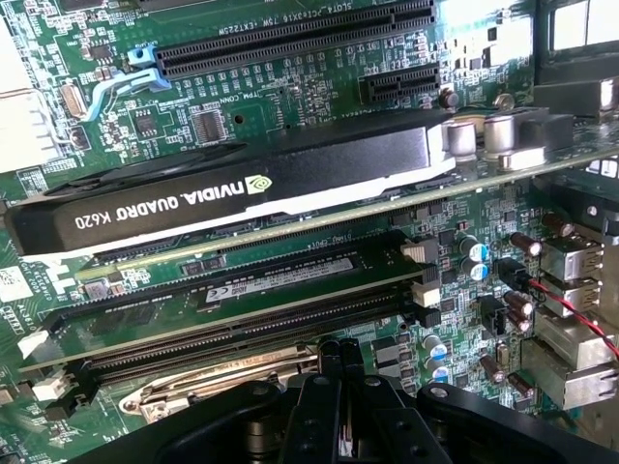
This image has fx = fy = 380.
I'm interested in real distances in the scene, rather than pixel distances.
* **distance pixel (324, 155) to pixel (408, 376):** 14.8 cm
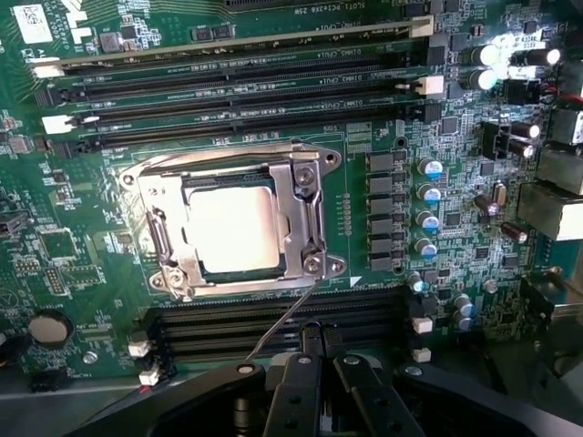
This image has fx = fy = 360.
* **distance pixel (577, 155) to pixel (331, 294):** 12.6 cm
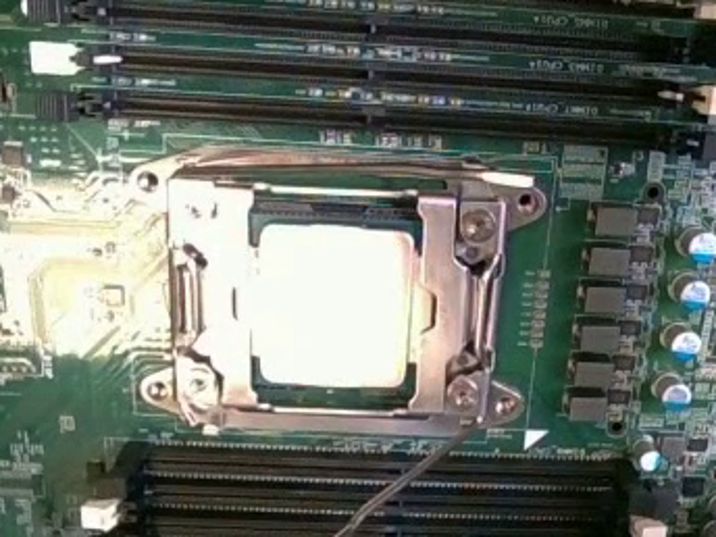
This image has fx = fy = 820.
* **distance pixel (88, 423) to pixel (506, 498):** 11.9 cm
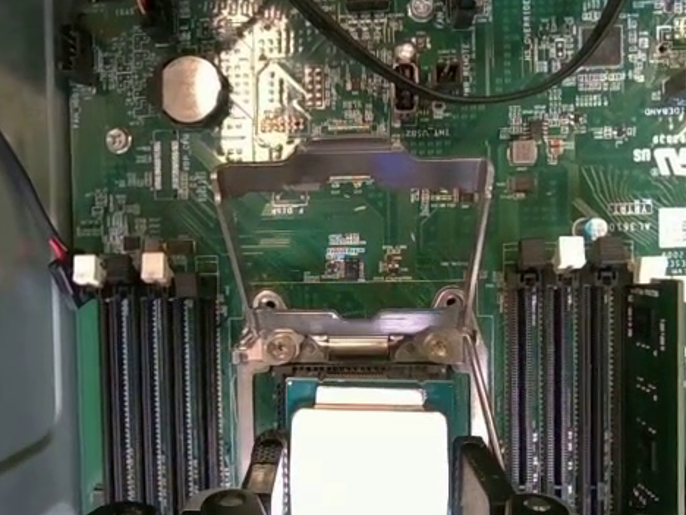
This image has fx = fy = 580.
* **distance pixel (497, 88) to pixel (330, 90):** 5.0 cm
